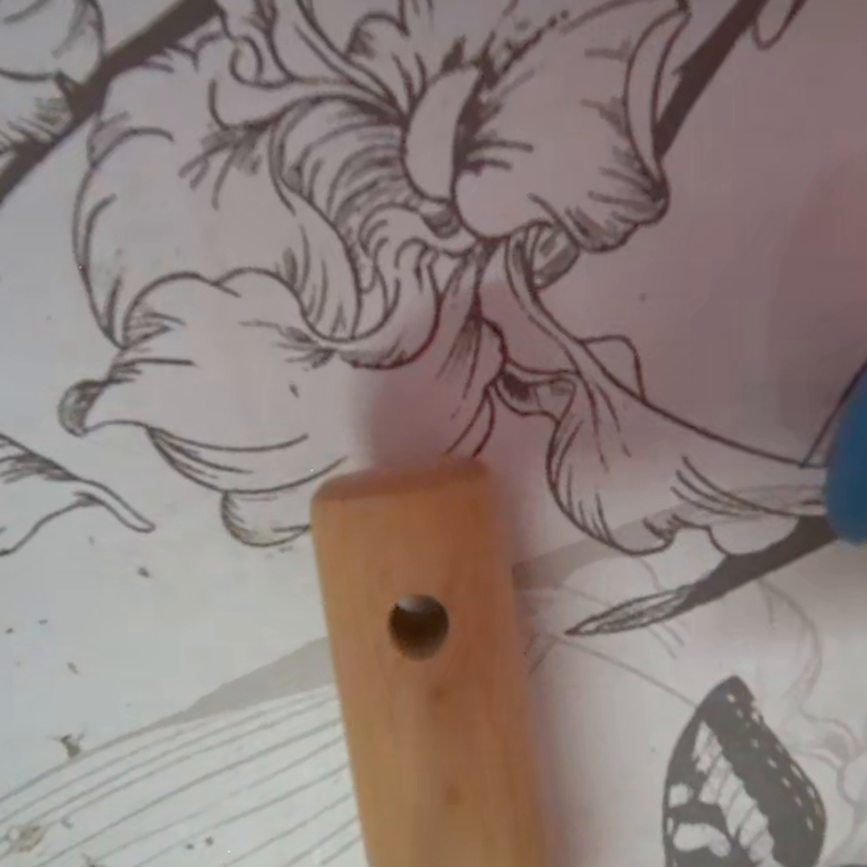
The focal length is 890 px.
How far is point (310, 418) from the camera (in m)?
0.120
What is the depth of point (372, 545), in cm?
10.1
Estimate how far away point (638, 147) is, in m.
0.107
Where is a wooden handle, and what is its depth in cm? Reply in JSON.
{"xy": [409, 527], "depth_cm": 10.0}
